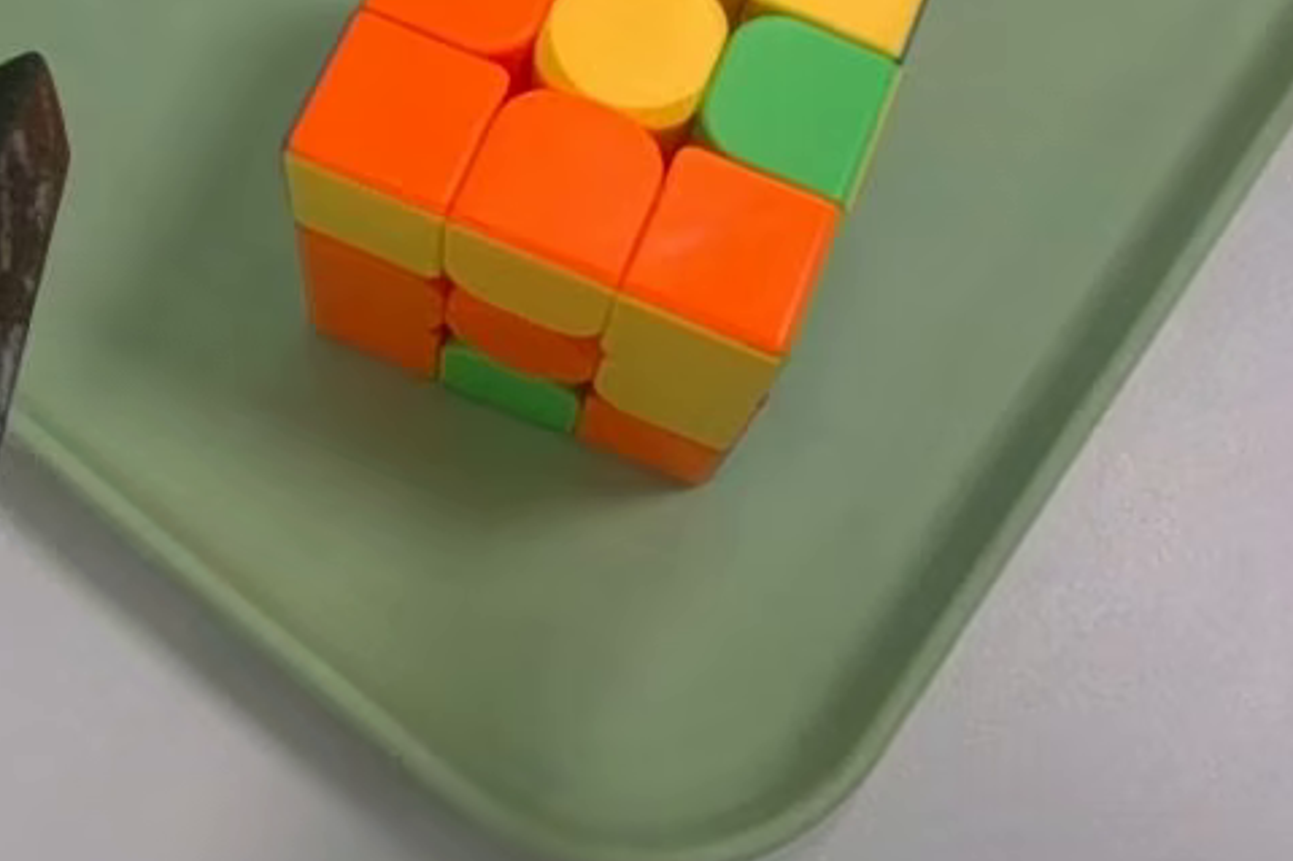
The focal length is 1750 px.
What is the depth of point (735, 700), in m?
0.21
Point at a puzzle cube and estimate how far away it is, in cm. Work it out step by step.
Pixel: (581, 149)
Edge pixels: (350, 17), (840, 218)
Apparent size = √((840 − 350)² + (218 − 17)²) = 530 px
Actual size ≈ 5.4 cm
Depth = focal length × actual size ÷ apparent size = 1750 × 5.4 ÷ 530 = 17.8 cm
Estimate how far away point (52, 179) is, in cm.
12.0
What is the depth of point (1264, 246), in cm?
24.3
